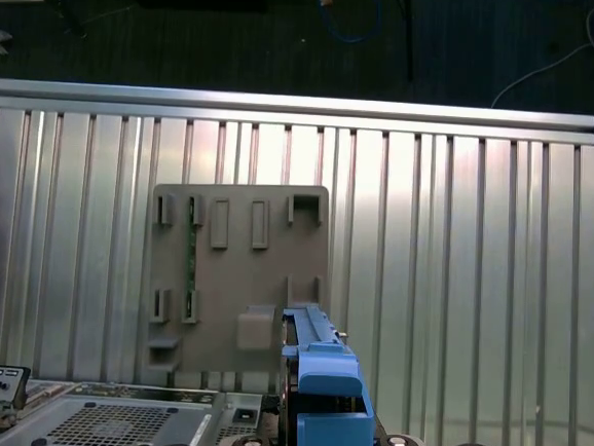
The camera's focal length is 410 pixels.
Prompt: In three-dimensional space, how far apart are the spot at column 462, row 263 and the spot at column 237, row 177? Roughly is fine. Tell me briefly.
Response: It comes to 29 centimetres.

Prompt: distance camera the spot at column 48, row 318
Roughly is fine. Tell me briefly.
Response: Roughly 47 centimetres.

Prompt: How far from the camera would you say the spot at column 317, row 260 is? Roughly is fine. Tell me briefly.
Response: 48 centimetres, roughly.

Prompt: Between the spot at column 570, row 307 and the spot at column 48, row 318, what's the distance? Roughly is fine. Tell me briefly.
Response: About 62 centimetres.

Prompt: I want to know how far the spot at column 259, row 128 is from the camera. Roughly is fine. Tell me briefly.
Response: That's 50 centimetres.

